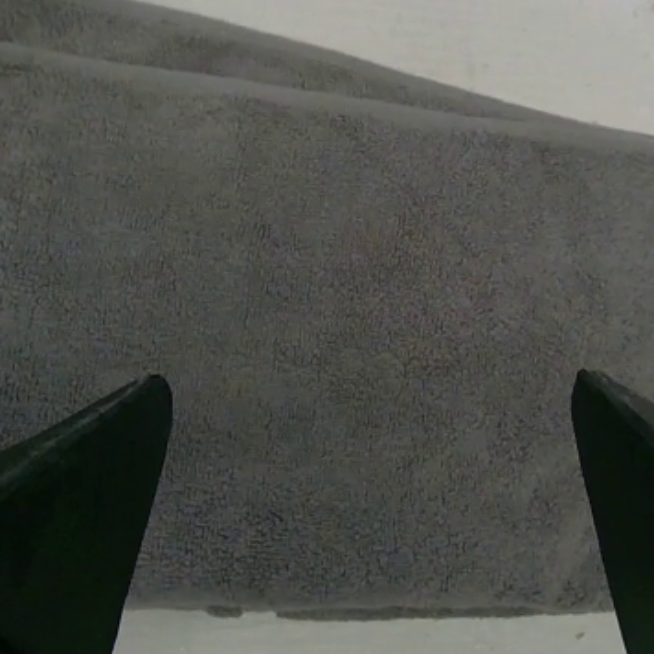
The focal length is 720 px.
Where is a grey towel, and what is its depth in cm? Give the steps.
Position in the image: (370, 289)
Edge pixels: (290, 611), (408, 78)
Apparent size = √((408 − 290)² + (611 − 78)²) = 546 px
Actual size ≈ 18.9 cm
Depth = focal length × actual size ÷ apparent size = 720 × 18.9 ÷ 546 = 24.9 cm
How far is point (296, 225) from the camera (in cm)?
25.0
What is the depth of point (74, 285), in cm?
22.8
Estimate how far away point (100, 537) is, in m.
0.11
